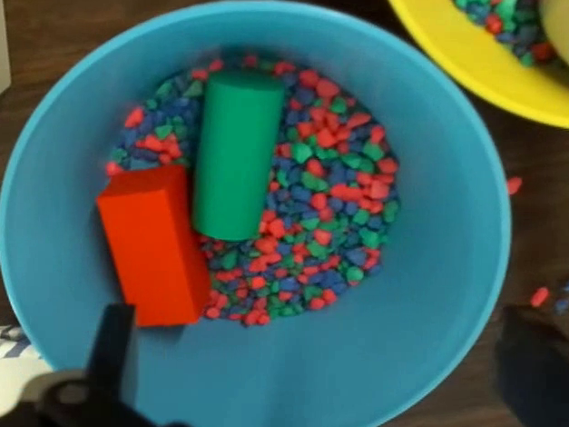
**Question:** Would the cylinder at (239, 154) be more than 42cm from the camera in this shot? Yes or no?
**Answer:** No

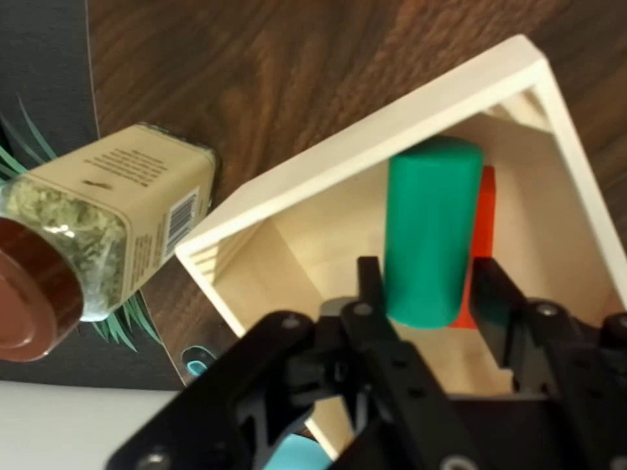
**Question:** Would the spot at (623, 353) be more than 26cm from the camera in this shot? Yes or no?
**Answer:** No

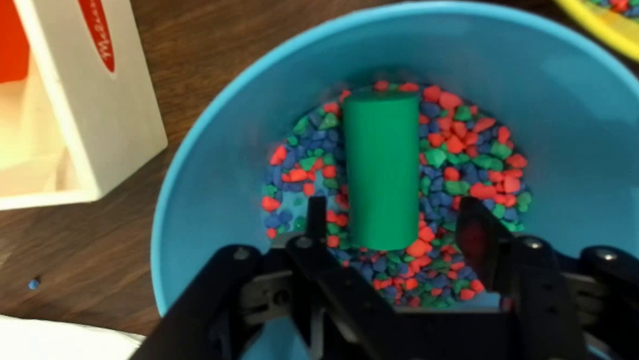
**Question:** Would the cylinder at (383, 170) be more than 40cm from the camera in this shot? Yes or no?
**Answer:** No

